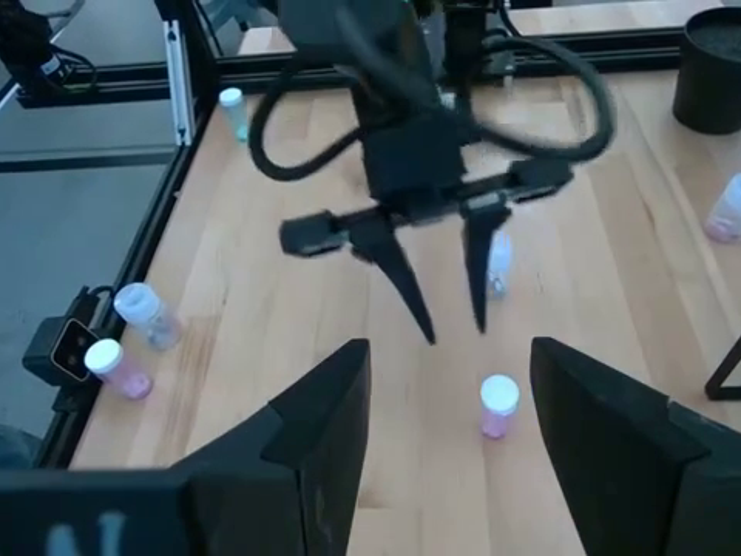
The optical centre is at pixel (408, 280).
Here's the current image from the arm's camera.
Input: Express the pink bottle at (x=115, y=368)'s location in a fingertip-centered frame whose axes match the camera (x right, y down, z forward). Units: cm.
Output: (-24.2, 5.6, 28.1)
